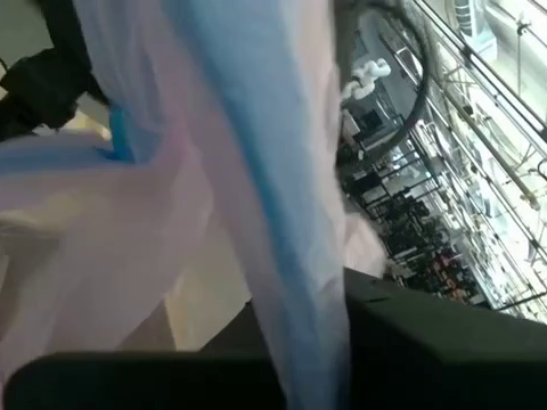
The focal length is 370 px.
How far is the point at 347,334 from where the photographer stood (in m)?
0.07

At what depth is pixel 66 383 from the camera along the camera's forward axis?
1.42 inches

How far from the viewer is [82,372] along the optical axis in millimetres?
37

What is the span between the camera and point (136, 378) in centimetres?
3.4

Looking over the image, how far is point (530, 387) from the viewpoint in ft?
0.11

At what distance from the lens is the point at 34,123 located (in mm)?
490

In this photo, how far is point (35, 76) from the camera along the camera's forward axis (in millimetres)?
440

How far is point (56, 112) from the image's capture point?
0.46 meters
